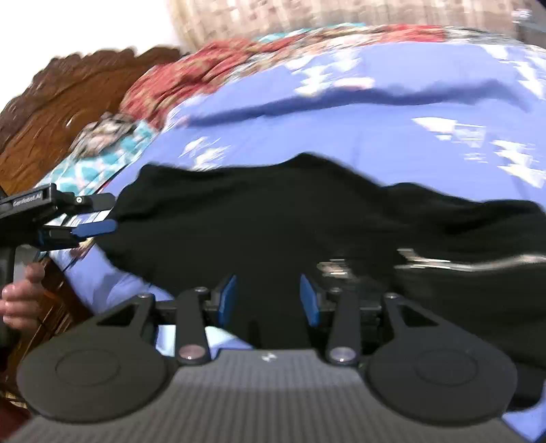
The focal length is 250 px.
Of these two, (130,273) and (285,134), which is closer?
(130,273)

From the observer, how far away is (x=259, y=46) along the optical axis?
3.240ft

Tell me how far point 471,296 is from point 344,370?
0.175 m

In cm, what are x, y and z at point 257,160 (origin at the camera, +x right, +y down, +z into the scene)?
(-1.6, -10.2, 43.9)

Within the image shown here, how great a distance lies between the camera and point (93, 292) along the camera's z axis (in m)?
0.294

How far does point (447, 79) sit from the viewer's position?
355 millimetres

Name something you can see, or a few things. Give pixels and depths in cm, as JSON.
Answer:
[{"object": "blue patterned bedsheet", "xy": [375, 136], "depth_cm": 37.9}, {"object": "red patterned blanket", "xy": [205, 68], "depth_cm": 89.4}, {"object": "silver zipper", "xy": [444, 262], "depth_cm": 17.7}, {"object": "carved wooden headboard", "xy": [68, 102], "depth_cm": 71.4}]

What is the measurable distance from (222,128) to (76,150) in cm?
53.1

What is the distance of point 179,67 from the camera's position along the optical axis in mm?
933

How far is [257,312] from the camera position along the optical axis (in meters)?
0.212

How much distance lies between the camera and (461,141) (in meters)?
0.287

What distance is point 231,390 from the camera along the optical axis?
0.044 metres

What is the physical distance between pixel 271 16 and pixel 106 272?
142.8 centimetres

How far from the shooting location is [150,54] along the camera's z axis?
3.475ft

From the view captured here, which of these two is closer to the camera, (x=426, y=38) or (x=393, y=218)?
(x=393, y=218)

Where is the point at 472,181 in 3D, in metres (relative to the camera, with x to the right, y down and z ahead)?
(0.246, -0.044, 0.227)

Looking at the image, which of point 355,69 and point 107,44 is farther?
point 107,44

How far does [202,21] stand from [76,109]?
1001mm
